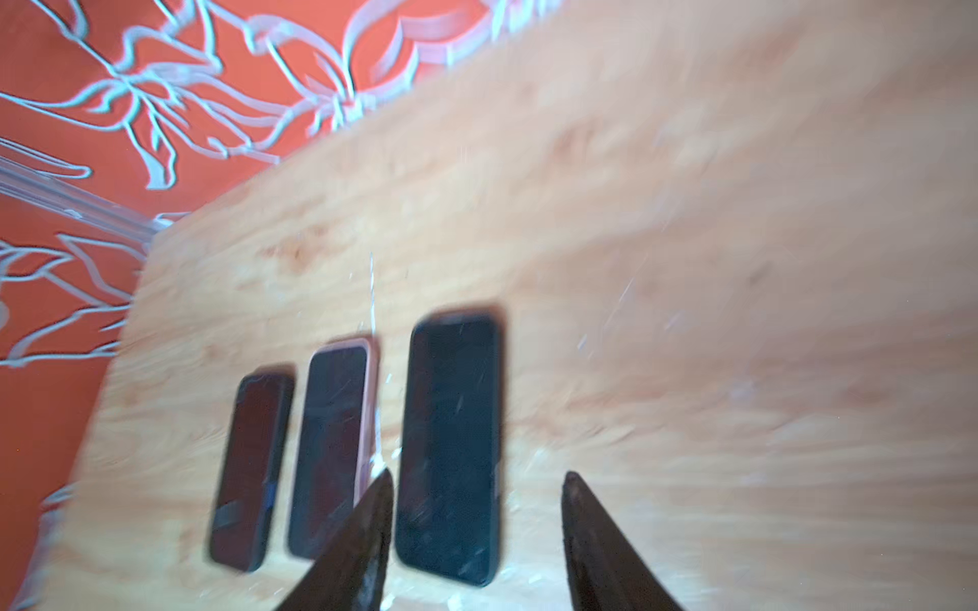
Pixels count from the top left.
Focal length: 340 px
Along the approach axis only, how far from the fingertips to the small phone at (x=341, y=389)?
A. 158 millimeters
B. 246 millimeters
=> A
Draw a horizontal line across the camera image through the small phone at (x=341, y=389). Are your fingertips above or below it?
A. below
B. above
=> A
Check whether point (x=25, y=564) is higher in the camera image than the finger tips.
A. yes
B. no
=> B
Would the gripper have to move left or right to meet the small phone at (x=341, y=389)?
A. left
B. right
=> A
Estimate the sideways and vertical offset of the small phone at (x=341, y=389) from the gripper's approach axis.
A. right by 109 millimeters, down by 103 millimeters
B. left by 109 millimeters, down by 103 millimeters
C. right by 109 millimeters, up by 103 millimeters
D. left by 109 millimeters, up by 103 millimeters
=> B
